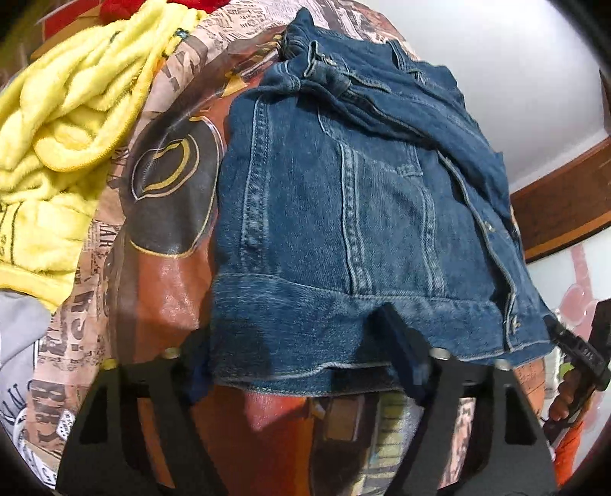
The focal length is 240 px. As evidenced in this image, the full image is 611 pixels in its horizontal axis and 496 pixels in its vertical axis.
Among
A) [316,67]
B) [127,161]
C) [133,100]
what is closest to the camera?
[133,100]

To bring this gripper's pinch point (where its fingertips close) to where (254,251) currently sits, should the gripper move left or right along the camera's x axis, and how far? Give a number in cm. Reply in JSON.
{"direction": "left", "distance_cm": 2.4}

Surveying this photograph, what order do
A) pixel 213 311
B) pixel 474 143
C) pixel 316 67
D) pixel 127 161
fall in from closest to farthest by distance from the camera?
pixel 213 311, pixel 127 161, pixel 316 67, pixel 474 143

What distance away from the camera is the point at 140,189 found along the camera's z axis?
16.1cm

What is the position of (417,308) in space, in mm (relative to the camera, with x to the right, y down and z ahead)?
(61, 35, 116)

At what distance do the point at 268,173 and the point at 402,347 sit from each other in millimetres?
113

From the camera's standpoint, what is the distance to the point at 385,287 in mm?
122

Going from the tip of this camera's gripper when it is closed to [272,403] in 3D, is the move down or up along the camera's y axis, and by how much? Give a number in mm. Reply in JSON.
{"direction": "down", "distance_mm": 52}

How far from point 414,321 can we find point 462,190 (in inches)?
6.65

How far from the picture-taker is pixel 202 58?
0.510ft

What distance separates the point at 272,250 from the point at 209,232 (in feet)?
0.135

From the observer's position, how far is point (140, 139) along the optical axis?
144 mm

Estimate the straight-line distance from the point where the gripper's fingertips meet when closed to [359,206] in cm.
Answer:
7.4

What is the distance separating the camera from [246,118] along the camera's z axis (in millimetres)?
144

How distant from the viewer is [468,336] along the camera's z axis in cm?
10.9

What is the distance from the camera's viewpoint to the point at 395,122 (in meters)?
0.212

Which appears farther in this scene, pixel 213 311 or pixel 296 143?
pixel 296 143

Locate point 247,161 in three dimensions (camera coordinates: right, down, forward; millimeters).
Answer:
(-35, -50, 131)

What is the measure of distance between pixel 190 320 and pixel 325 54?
288 millimetres

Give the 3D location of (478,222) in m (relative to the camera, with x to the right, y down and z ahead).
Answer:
(0.160, -0.022, 0.176)

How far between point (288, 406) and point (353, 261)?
0.091 metres

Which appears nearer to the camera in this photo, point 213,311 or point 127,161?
point 213,311

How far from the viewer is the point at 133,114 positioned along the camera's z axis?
0.122 meters

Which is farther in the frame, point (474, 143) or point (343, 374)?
point (474, 143)

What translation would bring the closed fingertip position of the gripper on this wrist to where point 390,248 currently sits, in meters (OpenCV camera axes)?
(0.052, -0.033, 0.008)

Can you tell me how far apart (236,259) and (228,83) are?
8.32 inches

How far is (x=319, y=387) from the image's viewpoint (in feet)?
0.317
